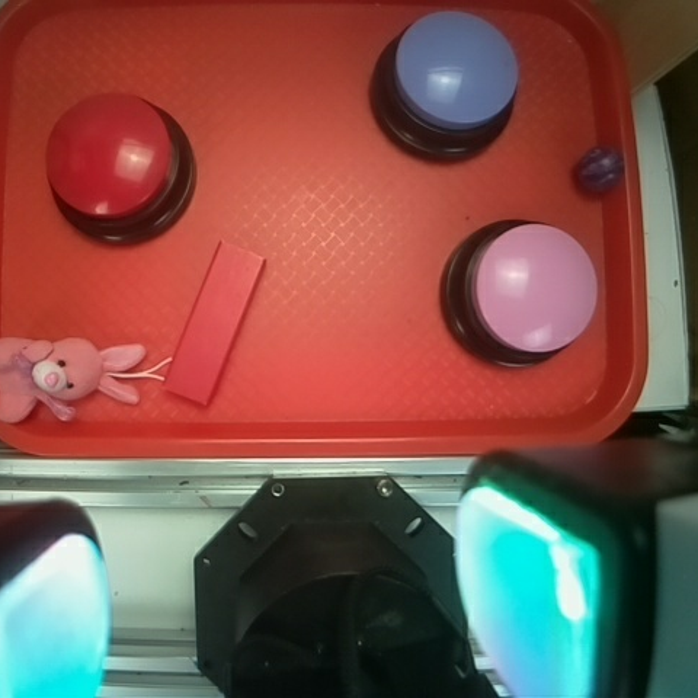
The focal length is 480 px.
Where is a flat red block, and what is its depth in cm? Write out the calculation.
Position in the image: (217, 323)
Edges: (184, 397), (244, 249)
Size in pixels = sqrt((244 - 184)^2 + (397 - 249)^2) = 160 px
Real size ≈ 9.1 cm
Depth = focal length * real size / size in pixels = 480 * 9.1 / 160 = 27.3 cm
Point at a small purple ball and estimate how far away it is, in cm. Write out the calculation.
Position in the image: (596, 169)
Edges: (575, 168), (622, 174)
Size in pixels = sqrt((622 - 575)^2 + (174 - 168)^2) = 47 px
Real size ≈ 2.8 cm
Depth = focal length * real size / size in pixels = 480 * 2.8 / 47 = 28.6 cm
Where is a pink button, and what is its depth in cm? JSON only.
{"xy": [528, 287], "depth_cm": 25.7}
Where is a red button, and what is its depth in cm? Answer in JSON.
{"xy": [115, 160], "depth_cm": 25.2}
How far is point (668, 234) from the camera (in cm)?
29.0
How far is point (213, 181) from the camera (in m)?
0.288
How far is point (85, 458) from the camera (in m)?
0.278
